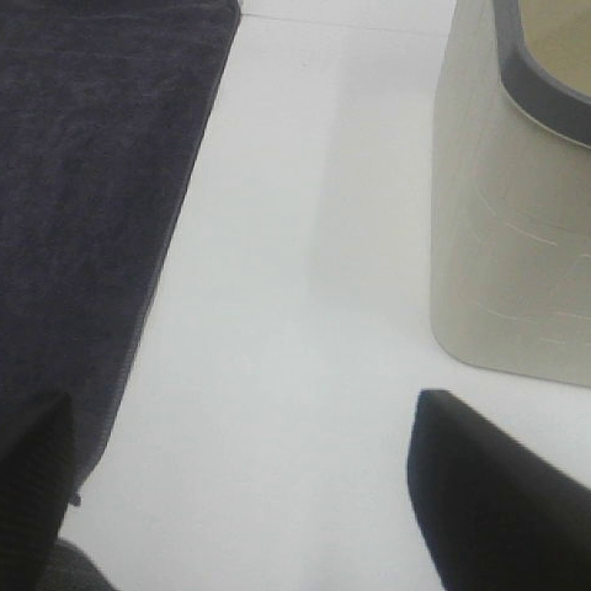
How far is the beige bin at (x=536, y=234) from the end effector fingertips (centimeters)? 23.5 centimeters
